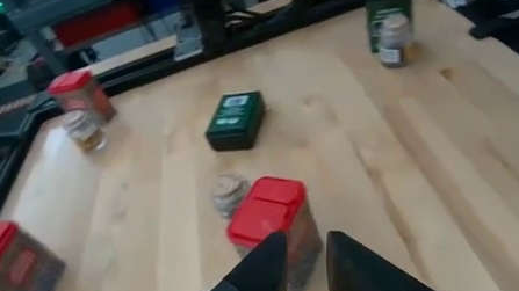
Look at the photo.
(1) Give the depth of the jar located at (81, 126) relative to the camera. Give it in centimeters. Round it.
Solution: 55
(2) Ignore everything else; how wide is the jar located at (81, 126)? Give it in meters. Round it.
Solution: 0.04
